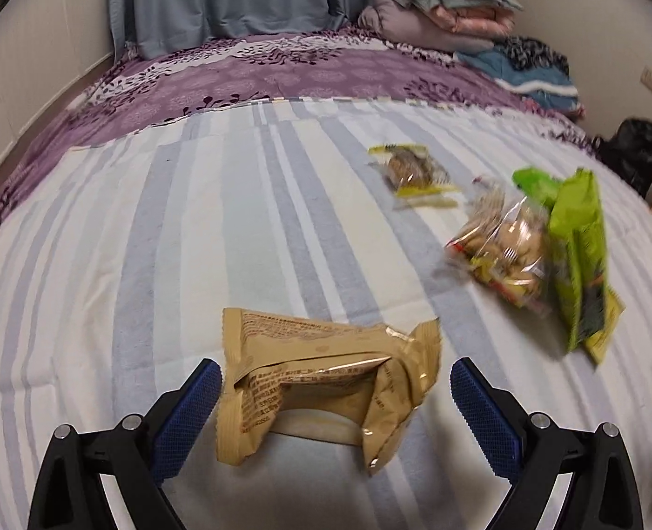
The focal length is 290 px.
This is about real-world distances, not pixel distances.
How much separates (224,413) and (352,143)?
26.3 cm

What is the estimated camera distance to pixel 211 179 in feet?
0.75

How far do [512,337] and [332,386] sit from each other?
0.388 feet

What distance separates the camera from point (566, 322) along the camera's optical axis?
14.8 cm

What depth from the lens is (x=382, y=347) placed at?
11.0cm

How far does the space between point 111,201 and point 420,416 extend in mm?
303

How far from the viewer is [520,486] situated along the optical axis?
0.04m

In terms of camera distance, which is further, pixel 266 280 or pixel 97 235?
pixel 97 235

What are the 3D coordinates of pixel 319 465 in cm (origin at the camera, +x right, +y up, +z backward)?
(-0.3, -9.0, -10.7)

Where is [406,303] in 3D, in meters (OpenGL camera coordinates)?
(0.046, -0.022, -0.157)

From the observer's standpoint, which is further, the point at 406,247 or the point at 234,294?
the point at 406,247

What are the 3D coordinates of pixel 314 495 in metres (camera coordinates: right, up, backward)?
(-0.006, -0.102, -0.098)

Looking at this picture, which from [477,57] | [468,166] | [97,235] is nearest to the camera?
[97,235]

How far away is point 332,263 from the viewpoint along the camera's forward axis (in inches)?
6.79

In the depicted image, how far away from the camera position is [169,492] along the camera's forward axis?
0.09 meters

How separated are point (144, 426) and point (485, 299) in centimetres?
18.4

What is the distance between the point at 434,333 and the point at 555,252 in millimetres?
91

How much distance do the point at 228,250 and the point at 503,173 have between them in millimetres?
282

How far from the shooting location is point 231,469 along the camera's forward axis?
10.2cm

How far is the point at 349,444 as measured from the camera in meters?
0.11

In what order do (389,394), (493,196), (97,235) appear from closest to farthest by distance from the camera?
(389,394)
(493,196)
(97,235)

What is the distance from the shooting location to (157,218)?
197 mm
